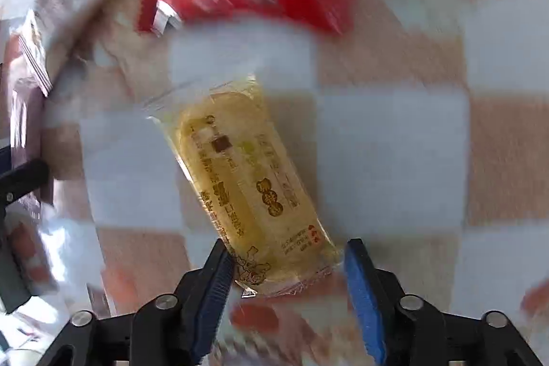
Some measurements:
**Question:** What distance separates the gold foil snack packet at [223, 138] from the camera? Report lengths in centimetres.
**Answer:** Looking through the camera, the gold foil snack packet at [223, 138] is about 11.5 centimetres away.

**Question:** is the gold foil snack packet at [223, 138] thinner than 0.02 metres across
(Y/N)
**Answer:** N.

